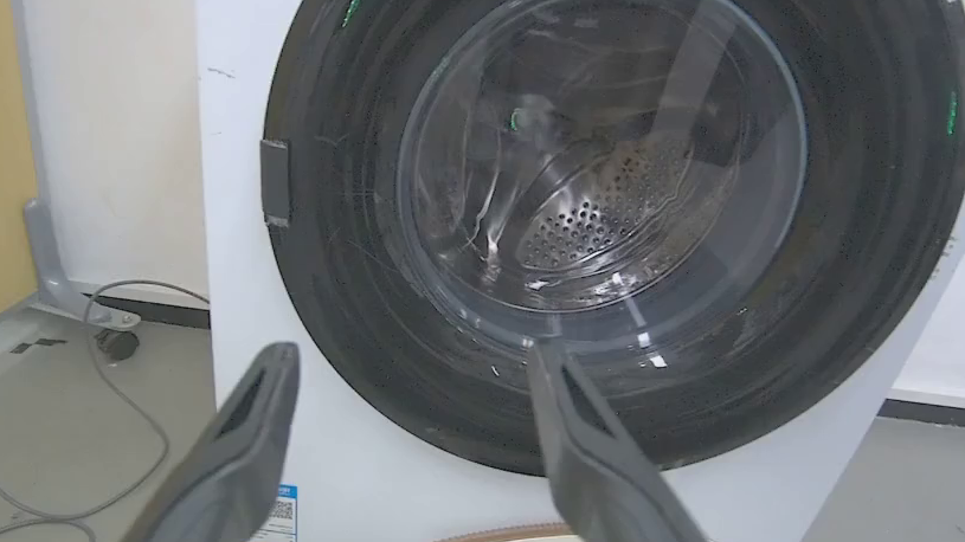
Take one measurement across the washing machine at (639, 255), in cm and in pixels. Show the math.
Physical size ≈ 60.5 cm
Edges: (208, 255), (960, 255)
Size in the image = 960 - 208 = 752 px
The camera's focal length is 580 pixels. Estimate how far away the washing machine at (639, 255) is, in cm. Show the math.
Distance = focal length · physical size / size in the image = 580 · 60.5 / 752 = 46.7 cm
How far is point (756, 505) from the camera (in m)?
0.571
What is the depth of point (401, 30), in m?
0.383
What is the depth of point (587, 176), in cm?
47.7
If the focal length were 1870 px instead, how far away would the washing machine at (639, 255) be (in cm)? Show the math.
Distance = focal length · physical size / size in the image = 1870 · 60.5 / 752 = 150.4 cm
